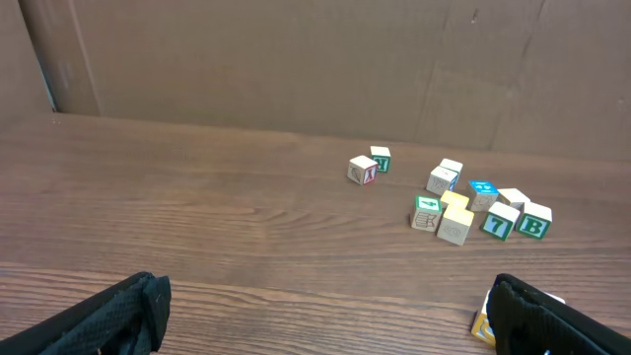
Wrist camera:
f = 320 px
The white acorn cube at pixel (362, 166) — how far ahead of the fingertips along the approach axis?
Answer:
roughly 35.0 cm
What lateral correction lines the TCP up with the white acorn cube at pixel (362, 166)?
Answer:
6.5 cm to the right
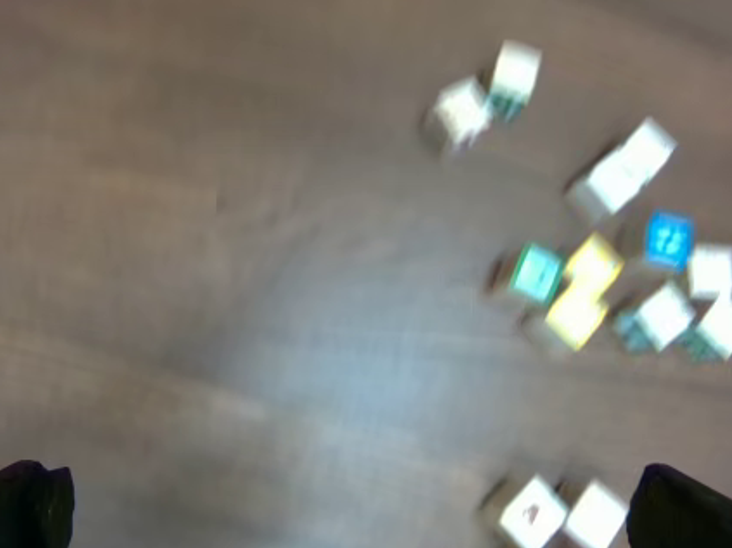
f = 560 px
The white acorn cube at pixel (597, 194) — how far ahead of the fingertips along the approach axis?
Answer:
roughly 30.9 cm
What lateral correction lines the TCP up with the white acorn cube at pixel (597, 194)?
Answer:
18.6 cm to the right
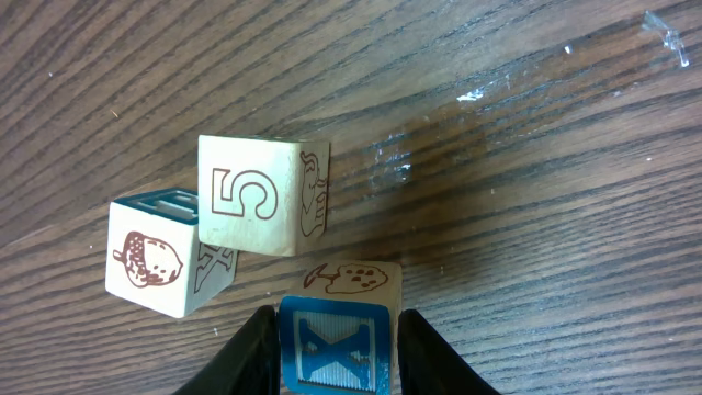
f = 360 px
The white acorn cube at pixel (169, 272) — how far ahead of the fingertips along the approach axis?
Answer:
roughly 1.4 cm
What lateral correction lines the TCP up with the white acorn cube at pixel (169, 272)?
Answer:
5.3 cm to the left
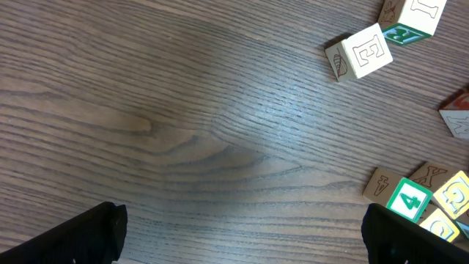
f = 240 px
The brown line drawing at pixel (383, 183) — how far ahead of the fingertips along the approach axis?
Answer:
roughly 8.8 cm
What lateral correction lines the TCP up with the brown line drawing at pixel (383, 183)?
Answer:
12.4 cm to the right
